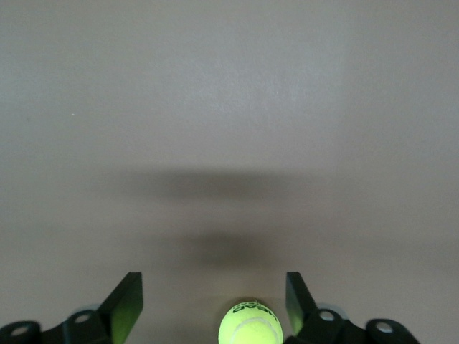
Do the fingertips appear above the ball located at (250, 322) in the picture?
Yes.
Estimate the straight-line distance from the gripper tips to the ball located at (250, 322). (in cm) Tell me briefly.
Measured from the fingertips, the ball located at (250, 322) is 13.9 centimeters away.
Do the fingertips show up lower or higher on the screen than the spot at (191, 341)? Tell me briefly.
In the photo, the fingertips appear higher than the spot at (191, 341).
